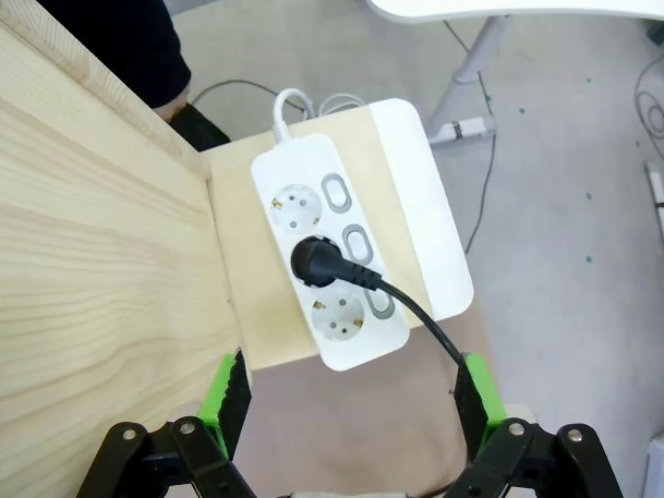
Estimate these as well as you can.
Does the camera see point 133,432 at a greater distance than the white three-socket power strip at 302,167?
no

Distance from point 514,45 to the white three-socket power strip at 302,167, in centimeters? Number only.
156.5

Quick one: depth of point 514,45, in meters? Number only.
1.389

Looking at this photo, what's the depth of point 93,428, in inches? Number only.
4.2

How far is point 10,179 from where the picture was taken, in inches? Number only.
3.7

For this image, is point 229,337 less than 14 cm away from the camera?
no

